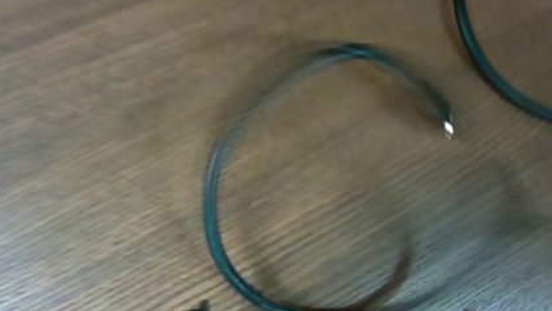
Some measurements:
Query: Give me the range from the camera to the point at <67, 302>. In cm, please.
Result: 16.6 centimeters
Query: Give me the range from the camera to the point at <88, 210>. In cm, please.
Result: 17.3 centimeters
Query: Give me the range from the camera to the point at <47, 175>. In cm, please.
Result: 17.2 centimeters
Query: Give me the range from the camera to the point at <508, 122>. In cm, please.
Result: 21.1 centimeters
